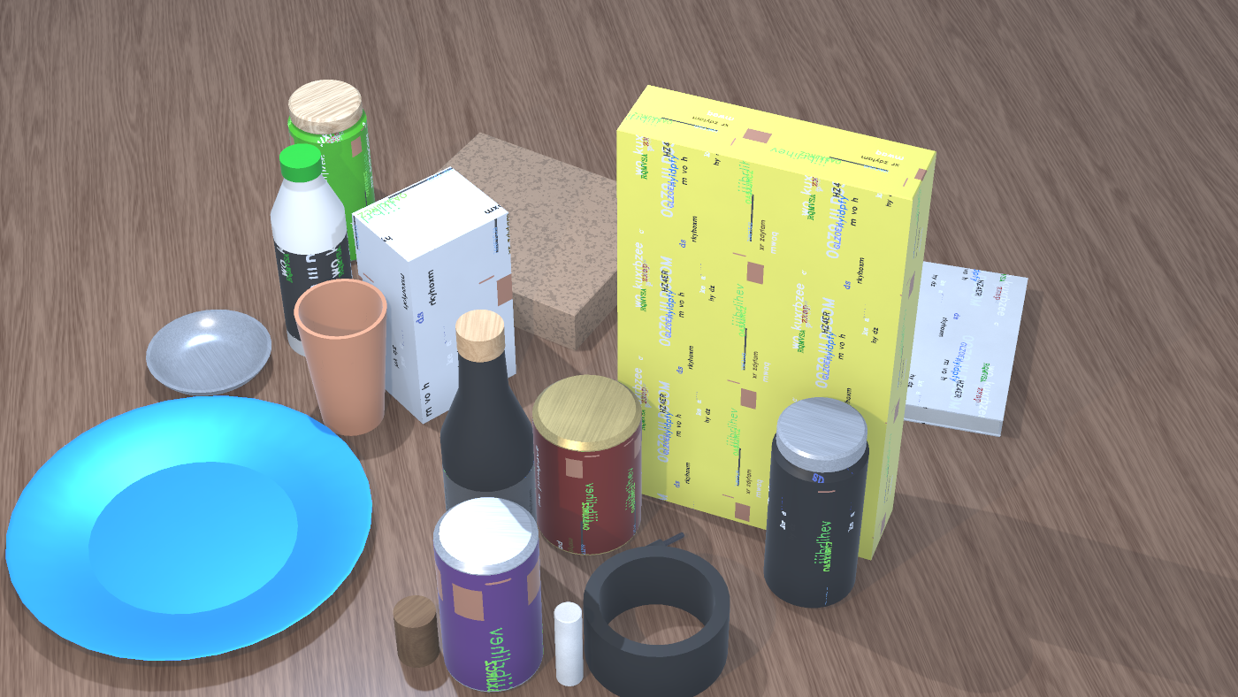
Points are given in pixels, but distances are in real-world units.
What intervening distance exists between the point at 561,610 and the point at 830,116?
66.9cm

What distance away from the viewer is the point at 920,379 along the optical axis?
1563mm

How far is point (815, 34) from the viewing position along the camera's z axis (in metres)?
1.938

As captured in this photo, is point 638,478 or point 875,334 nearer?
point 875,334

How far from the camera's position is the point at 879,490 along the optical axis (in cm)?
140.4

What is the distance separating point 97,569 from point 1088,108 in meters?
0.950

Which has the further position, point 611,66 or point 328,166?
point 611,66

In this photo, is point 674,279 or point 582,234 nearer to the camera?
point 674,279

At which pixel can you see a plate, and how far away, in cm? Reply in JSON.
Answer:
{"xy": [188, 528], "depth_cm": 146.9}

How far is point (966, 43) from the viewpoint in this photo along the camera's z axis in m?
1.926

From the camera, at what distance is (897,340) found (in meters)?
1.318

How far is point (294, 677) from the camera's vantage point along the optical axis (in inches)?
54.14

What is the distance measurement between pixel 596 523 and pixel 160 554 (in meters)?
0.305

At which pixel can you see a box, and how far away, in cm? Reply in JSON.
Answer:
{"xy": [762, 292], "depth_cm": 133.0}

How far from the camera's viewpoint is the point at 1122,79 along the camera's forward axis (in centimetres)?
188.3

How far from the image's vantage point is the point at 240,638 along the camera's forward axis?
1.377m

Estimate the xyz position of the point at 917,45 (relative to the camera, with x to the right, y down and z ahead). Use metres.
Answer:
(0.275, -0.279, 1.924)

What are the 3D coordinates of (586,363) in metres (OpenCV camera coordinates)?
(-0.025, 0.011, 1.603)

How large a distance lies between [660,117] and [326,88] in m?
0.416
